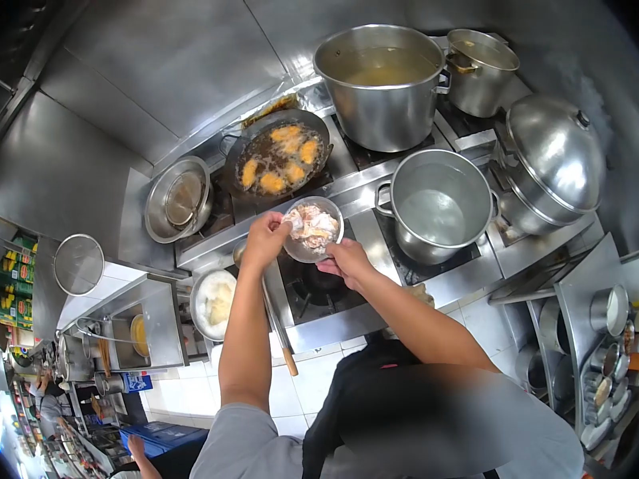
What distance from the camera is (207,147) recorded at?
3.036 feet

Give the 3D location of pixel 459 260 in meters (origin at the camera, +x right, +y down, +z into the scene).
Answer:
(0.472, 0.067, 0.732)

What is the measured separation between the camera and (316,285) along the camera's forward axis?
867 millimetres

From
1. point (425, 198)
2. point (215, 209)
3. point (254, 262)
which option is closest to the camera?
point (254, 262)

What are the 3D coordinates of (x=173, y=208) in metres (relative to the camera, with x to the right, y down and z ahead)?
(-0.603, -0.133, 0.884)

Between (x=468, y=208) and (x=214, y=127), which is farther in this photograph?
(x=214, y=127)

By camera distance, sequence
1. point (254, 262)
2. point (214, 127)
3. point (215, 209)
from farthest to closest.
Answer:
point (215, 209), point (214, 127), point (254, 262)

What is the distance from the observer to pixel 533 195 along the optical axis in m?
0.500

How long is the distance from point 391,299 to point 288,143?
2.118ft

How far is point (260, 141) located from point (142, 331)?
133.4cm

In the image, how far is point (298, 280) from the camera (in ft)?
2.887

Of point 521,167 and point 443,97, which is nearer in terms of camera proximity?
point 521,167

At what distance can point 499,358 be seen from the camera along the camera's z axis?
1.108 metres

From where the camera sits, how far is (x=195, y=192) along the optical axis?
2.832ft

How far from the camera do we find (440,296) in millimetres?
704

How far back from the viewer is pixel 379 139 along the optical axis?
2.464 ft

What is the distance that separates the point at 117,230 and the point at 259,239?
65.7 centimetres

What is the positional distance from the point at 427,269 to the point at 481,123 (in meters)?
0.609

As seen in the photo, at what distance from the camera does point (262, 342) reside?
0.424 meters

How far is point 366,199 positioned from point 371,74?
1.464 feet

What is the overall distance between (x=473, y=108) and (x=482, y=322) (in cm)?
118.4

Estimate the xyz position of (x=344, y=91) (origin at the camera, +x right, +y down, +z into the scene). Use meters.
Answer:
(0.071, -0.419, 0.604)

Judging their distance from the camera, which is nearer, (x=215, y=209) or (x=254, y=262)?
(x=254, y=262)
